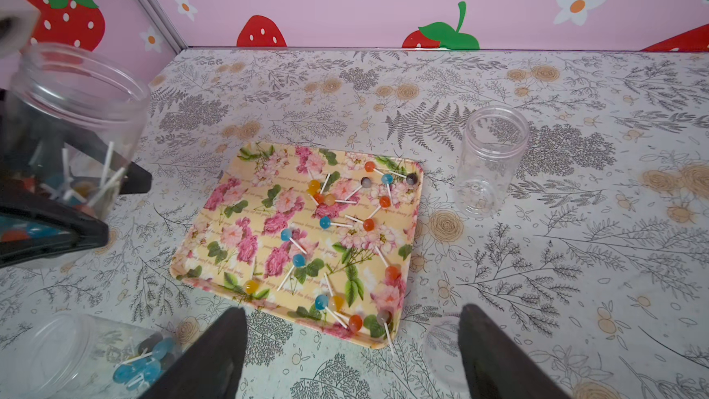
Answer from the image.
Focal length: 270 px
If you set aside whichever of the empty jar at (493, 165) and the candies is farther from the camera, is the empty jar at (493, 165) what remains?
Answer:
no
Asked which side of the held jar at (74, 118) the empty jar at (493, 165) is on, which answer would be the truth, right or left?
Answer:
right
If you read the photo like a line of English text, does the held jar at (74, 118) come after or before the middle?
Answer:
before
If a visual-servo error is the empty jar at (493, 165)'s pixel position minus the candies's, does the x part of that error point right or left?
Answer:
right
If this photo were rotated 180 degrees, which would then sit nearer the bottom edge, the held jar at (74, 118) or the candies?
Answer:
the held jar
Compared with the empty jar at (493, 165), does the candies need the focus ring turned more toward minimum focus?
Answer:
yes
